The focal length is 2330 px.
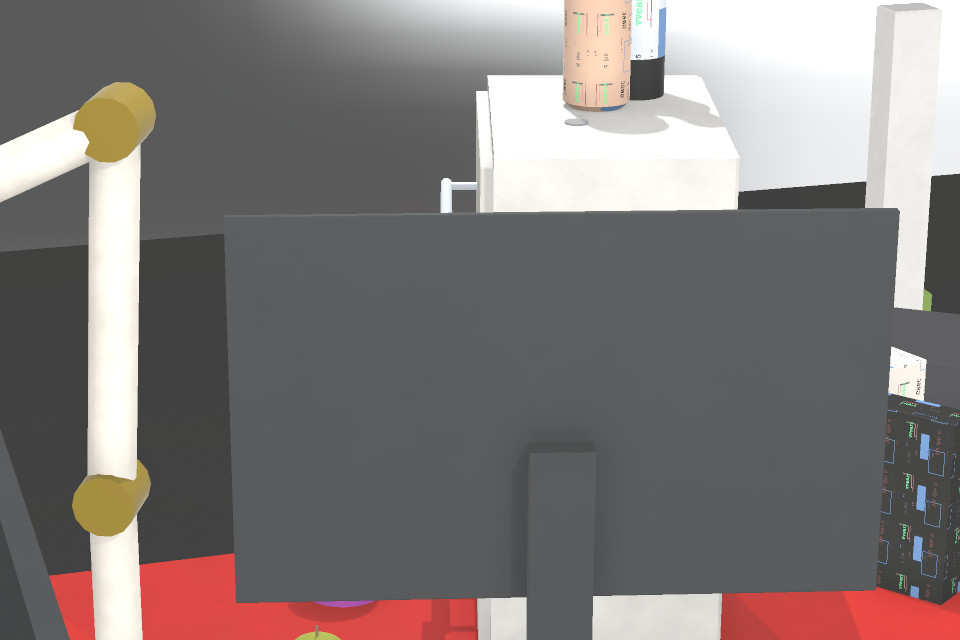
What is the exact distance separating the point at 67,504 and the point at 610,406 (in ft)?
10.33

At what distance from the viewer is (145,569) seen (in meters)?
2.39

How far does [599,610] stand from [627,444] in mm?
257

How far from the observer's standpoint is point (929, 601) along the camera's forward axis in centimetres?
232.3

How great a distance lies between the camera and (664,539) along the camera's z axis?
6.578 feet

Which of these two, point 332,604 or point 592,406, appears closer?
point 592,406

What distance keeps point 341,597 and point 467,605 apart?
1.076 ft

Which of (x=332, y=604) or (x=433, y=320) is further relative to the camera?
(x=332, y=604)

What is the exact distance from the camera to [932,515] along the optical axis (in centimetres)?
229.6

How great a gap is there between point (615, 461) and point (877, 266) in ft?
0.90

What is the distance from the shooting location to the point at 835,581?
6.649 ft

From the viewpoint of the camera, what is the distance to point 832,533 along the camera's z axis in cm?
201.2

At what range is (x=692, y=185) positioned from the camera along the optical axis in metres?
2.04

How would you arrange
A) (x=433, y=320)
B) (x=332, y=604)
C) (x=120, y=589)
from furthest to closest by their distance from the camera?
(x=332, y=604) > (x=120, y=589) > (x=433, y=320)

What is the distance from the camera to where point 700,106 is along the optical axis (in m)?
2.23

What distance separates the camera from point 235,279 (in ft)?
6.27

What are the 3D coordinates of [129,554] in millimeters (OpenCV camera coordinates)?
(-312, 208, 2067)

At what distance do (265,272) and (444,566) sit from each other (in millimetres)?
305

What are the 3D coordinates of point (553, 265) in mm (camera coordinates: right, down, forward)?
(61, -45, 1921)

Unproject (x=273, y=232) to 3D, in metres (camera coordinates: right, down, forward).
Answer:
(-0.169, -0.071, 1.899)

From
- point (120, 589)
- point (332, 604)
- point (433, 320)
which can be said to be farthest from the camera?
point (332, 604)

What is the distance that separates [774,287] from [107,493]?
1.986ft
